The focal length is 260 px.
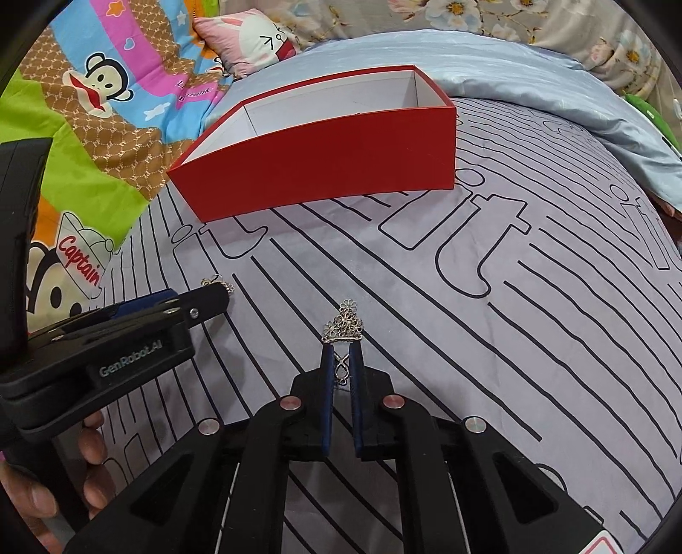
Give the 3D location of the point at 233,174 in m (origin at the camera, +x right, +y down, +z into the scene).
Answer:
(-0.083, -0.085, 0.175)

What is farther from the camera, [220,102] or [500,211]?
[220,102]

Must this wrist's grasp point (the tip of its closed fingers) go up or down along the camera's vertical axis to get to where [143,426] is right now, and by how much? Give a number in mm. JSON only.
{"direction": "down", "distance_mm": 59}

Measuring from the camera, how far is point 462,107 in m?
0.26

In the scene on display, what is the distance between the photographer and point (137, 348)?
2.66 inches

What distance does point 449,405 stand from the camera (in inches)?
4.05

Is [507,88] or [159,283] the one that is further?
[507,88]

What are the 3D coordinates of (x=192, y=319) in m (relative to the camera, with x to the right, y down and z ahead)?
(-0.076, 0.017, 0.119)

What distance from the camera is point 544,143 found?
0.19 metres

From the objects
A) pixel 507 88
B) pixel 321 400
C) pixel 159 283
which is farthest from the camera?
pixel 507 88

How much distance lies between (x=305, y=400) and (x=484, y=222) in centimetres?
14.9

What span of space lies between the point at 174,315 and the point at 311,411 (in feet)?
0.19

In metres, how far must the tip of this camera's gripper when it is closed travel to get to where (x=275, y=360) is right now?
0.04

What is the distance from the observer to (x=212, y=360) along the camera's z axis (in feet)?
0.47

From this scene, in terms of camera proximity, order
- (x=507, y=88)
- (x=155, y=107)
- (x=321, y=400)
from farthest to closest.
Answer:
(x=155, y=107) > (x=507, y=88) > (x=321, y=400)

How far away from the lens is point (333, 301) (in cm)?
14.6

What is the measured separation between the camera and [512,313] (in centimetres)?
11.7

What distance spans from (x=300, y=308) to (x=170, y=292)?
0.09m

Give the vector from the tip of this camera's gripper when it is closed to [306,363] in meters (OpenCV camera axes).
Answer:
(-0.019, 0.003, 0.001)

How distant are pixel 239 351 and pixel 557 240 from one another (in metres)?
0.21

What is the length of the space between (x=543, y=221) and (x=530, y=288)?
6.1 centimetres

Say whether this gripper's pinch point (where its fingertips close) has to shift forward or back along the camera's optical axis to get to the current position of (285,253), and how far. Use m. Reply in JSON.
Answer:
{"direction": "forward", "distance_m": 0.043}

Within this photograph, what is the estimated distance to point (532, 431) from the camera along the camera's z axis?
0.08 metres

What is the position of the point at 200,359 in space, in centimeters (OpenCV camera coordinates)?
(-8.9, 4.5, 14.4)

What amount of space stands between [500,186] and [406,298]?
0.12 meters

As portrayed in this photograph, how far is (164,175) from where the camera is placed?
38.1 centimetres

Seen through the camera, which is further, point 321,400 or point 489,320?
point 489,320
